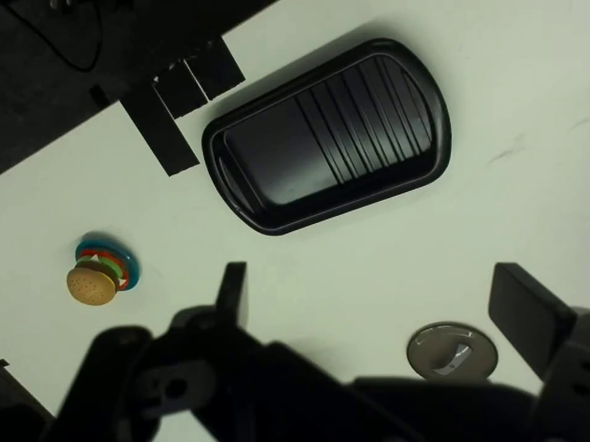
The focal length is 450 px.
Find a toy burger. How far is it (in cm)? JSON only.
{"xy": [92, 286], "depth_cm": 63.2}
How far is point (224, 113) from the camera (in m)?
0.505
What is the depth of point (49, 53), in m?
1.326
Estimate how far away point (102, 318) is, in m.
0.746
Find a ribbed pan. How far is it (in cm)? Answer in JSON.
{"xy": [326, 138], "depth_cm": 48.3}
